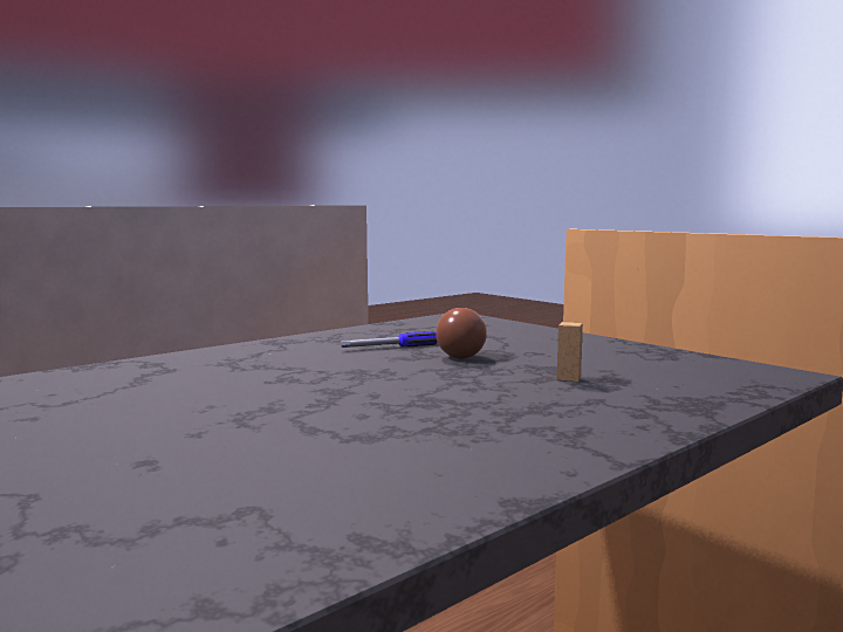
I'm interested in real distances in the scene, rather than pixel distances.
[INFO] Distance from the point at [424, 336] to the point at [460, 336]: 10.0 centimeters
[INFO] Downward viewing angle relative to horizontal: 9 degrees
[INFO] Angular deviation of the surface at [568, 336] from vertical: 0 degrees
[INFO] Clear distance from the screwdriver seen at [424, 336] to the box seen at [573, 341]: 19.2 centimeters
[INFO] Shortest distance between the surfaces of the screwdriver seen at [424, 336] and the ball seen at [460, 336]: 4.5 centimeters
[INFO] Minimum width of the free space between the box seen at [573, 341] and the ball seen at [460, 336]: 9.8 centimeters
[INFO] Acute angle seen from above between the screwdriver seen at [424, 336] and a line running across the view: 19 degrees
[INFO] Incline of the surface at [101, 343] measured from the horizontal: 90 degrees
